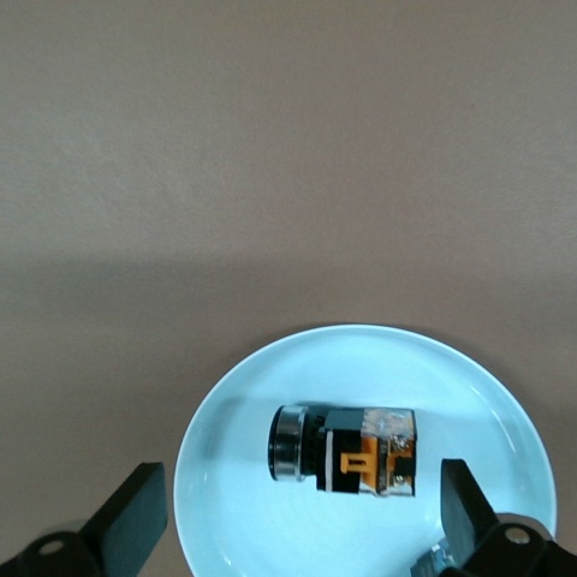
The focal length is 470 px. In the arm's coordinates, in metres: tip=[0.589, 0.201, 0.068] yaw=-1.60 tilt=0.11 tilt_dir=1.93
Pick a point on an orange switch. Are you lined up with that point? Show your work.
Orange switch: at (344, 447)
Where the gripper would land: (324, 414)
Error right in the image ~ 0.010 m
Error up in the image ~ -0.011 m
Image right, in the arm's axes = (cos(yaw), sin(yaw)) = (cos(-1.60), sin(-1.60)) = (-0.029, -1.000)
Image up, in the arm's axes = (-sin(yaw), cos(yaw)) = (1.000, -0.029)
Move = error right * image right + error up * image up = 0.010 * (-0.029, -1.000) + (-0.011) * (1.000, -0.029) = (-0.011, -0.010) m
New position = tip + move = (0.589, 0.201) + (-0.011, -0.010) = (0.578, 0.191) m
Length of the move = sqrt((-0.011)**2 + (-0.010)**2) = 0.015 m
Lined up (within 0.02 m)? 0.015 < 0.02, so yes
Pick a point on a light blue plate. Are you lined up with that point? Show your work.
Light blue plate: at (218, 463)
Where the gripper would land: (324, 414)
Error right in the image ~ -0.059 m
Error up in the image ~ -0.036 m
Image right, in the arm's axes = (cos(yaw), sin(yaw)) = (cos(-1.60), sin(-1.60)) = (-0.029, -1.000)
Image up, in the arm's axes = (-sin(yaw), cos(yaw)) = (1.000, -0.029)
Move = error right * image right + error up * image up = -0.059 * (-0.029, -1.000) + (-0.036) * (1.000, -0.029) = (-0.034, 0.060) m
New position = tip + move = (0.589, 0.201) + (-0.034, 0.060) = (0.555, 0.261) m
Length of the move = sqrt((-0.034)**2 + 0.060**2) = 0.069 m
Lined up (within 0.02 m)? 0.069 >= 0.02, so no
